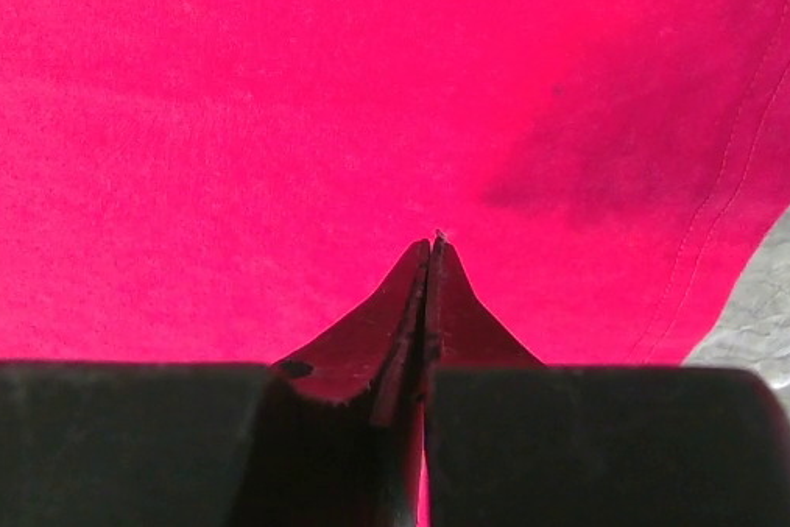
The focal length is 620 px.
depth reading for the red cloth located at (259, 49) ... 143 mm
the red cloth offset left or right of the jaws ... 40 mm to the left
